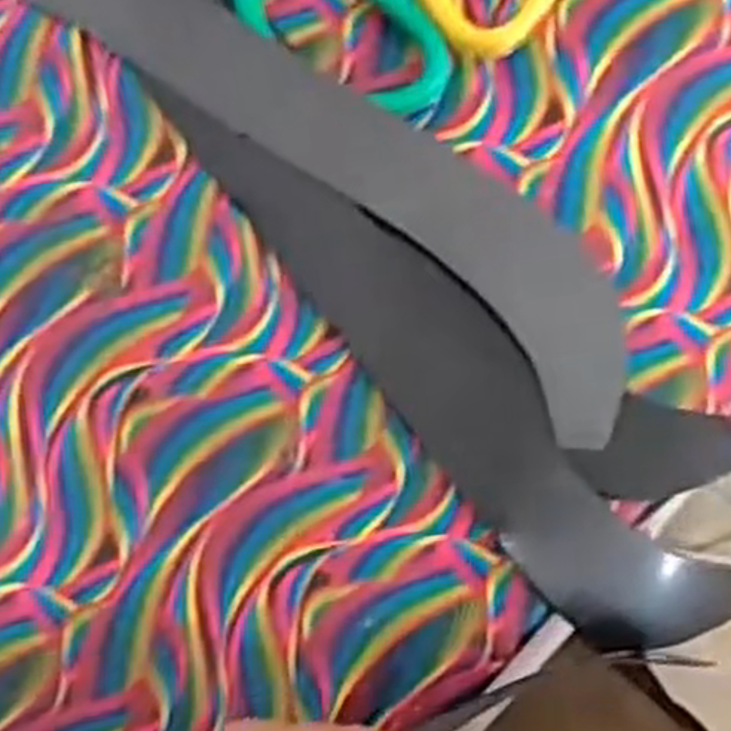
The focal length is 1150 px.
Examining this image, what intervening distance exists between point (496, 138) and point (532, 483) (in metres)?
0.114

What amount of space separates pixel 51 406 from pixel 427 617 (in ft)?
0.448

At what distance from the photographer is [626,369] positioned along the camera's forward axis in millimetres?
363

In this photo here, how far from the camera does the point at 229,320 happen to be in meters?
0.375

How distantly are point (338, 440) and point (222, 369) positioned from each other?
4.4 centimetres

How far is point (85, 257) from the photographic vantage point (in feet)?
1.253

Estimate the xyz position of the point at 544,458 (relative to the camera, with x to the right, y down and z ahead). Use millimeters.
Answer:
(56, 29, 359)

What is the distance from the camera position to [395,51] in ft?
1.270

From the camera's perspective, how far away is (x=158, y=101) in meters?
0.386

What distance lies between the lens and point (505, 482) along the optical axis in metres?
0.359

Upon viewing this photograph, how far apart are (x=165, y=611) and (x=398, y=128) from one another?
0.170 metres

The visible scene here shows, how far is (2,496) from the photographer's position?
0.371 m

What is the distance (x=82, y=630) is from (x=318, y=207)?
0.151 meters

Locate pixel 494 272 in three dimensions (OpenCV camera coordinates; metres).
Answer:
(0.042, -0.030, 0.370)

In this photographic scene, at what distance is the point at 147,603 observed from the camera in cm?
36.6

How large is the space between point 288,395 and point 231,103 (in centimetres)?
9.8

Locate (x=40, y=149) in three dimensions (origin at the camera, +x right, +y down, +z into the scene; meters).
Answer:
(-0.108, -0.072, 0.389)

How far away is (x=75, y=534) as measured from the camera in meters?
0.370
